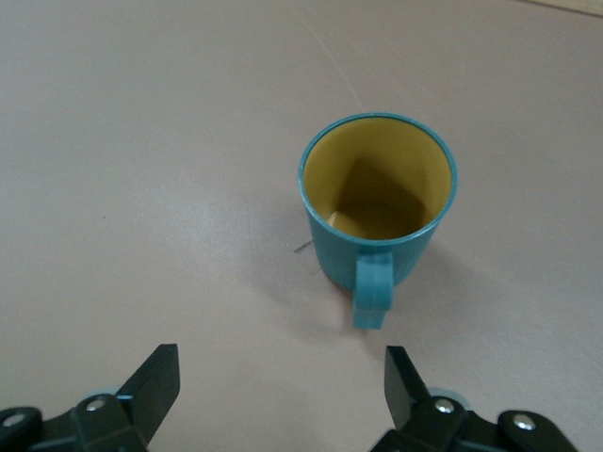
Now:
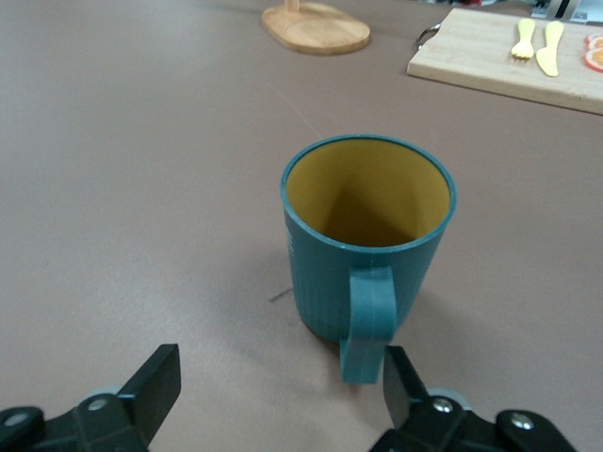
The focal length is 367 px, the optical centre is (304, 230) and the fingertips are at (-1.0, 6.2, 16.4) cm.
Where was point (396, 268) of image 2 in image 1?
[397, 252]
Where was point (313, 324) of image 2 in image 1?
[330, 276]
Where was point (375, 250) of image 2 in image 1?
[377, 242]
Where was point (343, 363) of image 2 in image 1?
[354, 312]
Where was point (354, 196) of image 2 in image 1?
[368, 163]
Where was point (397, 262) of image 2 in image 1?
[397, 248]
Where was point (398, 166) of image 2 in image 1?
[407, 141]
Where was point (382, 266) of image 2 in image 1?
[385, 252]
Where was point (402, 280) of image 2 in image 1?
[404, 256]
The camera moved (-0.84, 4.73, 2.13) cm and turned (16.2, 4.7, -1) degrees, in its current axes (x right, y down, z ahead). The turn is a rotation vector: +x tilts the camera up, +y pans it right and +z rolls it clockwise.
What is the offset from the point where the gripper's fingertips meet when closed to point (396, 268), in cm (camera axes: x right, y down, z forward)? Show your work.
Same point in image 1: (397, 252)
Lens distortion: small
Corrected for the turn = (397, 252) rotated by (-16.2, -4.7, 1) degrees = (369, 361)
Parallax in y = 361 - 268 = 93 px
Pixels from centre = 361 - 230 = 131 px
Depth = (focal length · move down - pixels from centre · move ahead) / parallax = (367 · 4.73 - 131 · 2.13) / 93 = (1735.91 - 279.03) / 93 = 1456.88 / 93 = 15.7 cm
Right of the camera = (x - centre x) · depth / focal length = (396 - 304) · 15.7 / 367 = 3.9 cm
Down from the camera = (y - centre y) · depth / focal length = (268 - 230) · 15.7 / 367 = 1.6 cm
From the fingertips = (right, down, depth) - fingertips = (3.9, 1.6, 15.7) - (-1.0, 6.2, 16.4) = (4.9, -4.6, -0.7) cm
If I closed now, would that point be between the fingertips? no
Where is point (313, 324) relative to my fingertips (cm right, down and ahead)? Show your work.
Same point in image 1: (330, 276)
Lens distortion: small
Corrected for the turn = (330, 276) rotated by (-16.2, -4.7, 1) degrees = (299, 388)
Parallax in y = 388 - 324 = 64 px
Pixels from centre = 388 - 230 = 158 px
Depth = (focal length · move down - pixels from centre · move ahead) / parallax = (367 · 4.73 - 158 · 2.13) / 64 = (1735.91 - 336.54) / 64 = 1399.37 / 64 = 21.9 cm
Right of the camera = (x - centre x) · depth / focal length = (313 - 304) · 21.9 / 367 = 0.5 cm
Down from the camera = (y - centre y) · depth / focal length = (324 - 230) · 21.9 / 367 = 5.6 cm
From the fingertips = (right, down, depth) - fingertips = (0.5, 5.6, 21.9) - (-1.0, 6.2, 16.4) = (1.5, -0.6, 5.5) cm
If I closed now, would that point be between the fingertips? no
